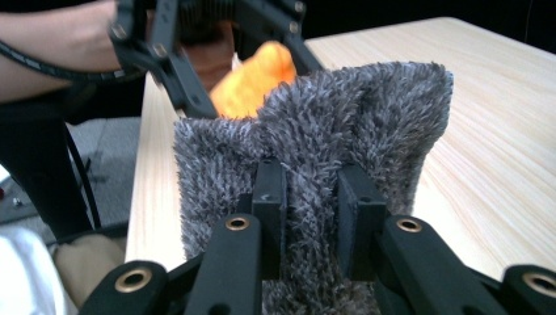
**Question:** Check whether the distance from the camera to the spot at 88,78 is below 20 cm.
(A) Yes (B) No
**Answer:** B

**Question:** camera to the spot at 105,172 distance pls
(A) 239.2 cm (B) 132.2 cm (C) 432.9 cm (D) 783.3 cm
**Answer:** B

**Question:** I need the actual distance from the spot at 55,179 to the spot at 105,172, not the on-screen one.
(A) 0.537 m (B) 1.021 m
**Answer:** B

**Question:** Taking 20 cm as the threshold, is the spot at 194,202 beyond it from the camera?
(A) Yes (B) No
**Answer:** B

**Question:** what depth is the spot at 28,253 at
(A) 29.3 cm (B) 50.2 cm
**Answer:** A

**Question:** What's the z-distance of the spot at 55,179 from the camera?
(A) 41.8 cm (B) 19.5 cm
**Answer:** A

